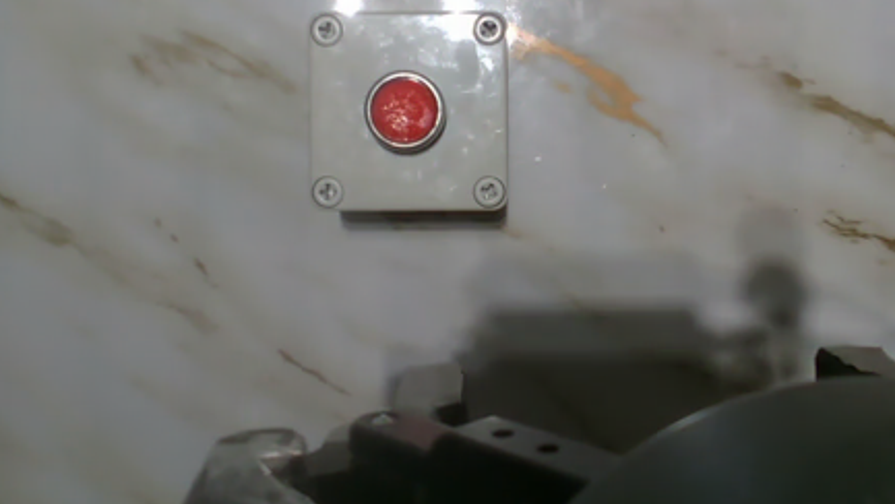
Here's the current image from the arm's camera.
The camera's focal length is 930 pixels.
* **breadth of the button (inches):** 1.1
